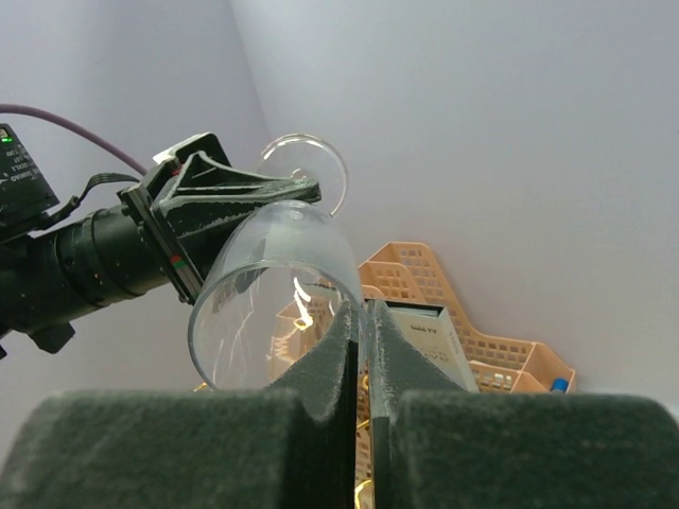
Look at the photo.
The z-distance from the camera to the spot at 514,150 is 26.3 inches.
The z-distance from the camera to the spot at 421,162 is 30.8 inches.
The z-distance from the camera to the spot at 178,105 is 34.7 inches.
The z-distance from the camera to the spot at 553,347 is 30.1 inches.
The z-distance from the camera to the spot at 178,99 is 34.7 inches.
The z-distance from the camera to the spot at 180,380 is 35.8 inches.
